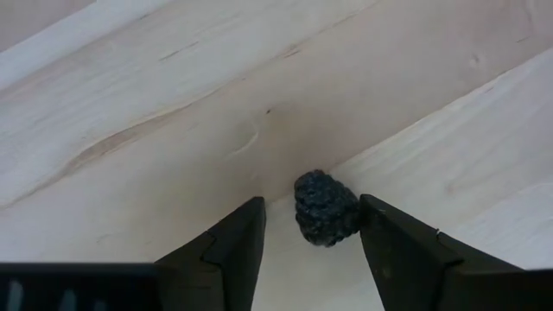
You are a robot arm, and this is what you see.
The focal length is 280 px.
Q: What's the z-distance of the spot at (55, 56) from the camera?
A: Close to 0.090 m.
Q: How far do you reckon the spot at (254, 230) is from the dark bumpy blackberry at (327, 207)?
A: approx 0.025 m
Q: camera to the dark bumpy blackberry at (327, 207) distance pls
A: 0.089 m from the camera.
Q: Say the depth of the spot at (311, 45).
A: Roughly 0.096 m.
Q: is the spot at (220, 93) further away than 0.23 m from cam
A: Nope.
